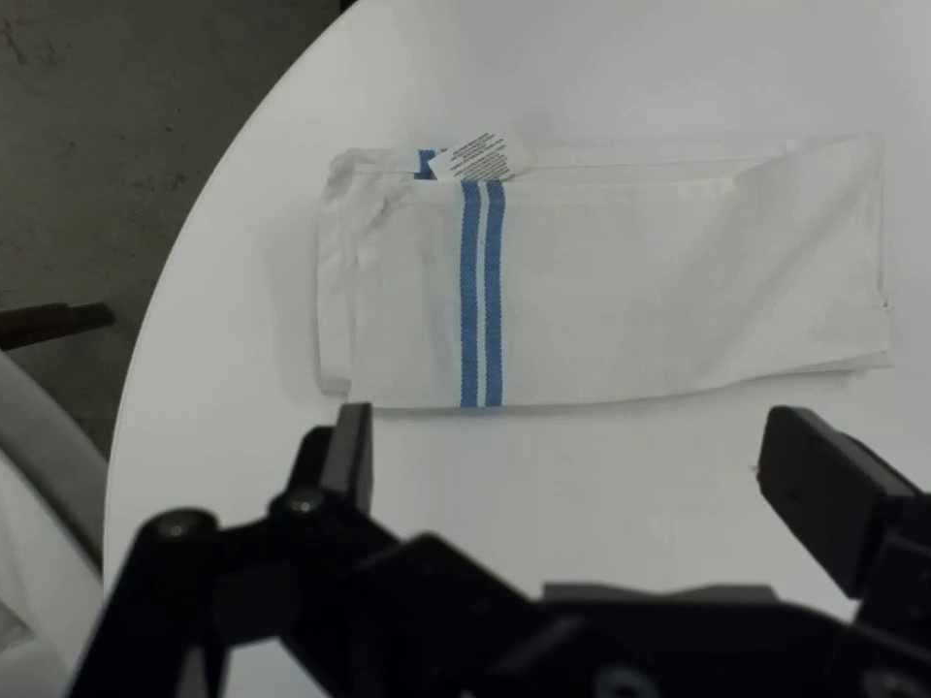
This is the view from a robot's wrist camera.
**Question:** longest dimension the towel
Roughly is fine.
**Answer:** 0.35 m

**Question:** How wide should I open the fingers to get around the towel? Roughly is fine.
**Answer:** 0.16 m

